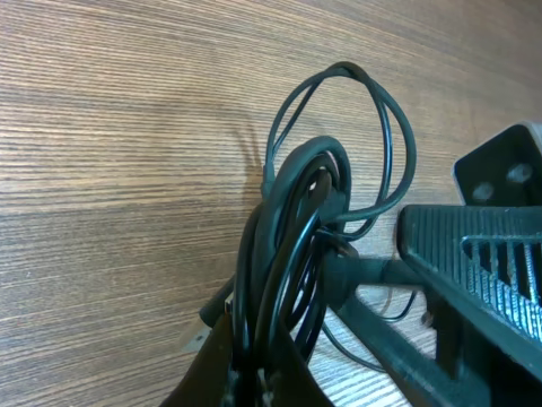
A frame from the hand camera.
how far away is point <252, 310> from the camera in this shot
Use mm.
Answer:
83mm
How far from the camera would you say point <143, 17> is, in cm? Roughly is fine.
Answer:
21cm
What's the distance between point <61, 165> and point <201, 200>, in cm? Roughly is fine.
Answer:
7cm
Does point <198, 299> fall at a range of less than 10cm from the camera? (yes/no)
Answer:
no
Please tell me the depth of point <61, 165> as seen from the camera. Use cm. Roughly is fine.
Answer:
17cm
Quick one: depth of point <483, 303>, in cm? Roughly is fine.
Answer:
8cm
